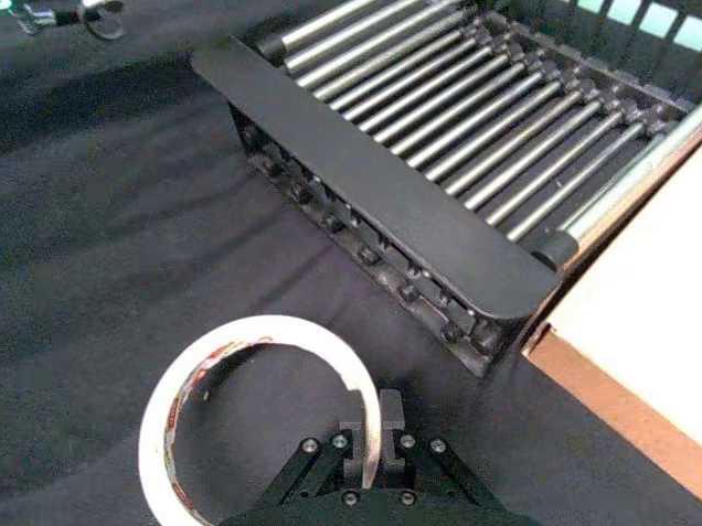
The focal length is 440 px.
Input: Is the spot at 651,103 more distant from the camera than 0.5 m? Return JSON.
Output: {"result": false}
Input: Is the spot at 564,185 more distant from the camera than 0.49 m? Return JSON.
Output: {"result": false}
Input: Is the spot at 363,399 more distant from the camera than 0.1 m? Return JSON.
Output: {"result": true}
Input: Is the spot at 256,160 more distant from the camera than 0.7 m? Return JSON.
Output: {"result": false}
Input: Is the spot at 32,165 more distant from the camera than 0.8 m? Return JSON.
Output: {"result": false}
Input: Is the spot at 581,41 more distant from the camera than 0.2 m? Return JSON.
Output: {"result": true}
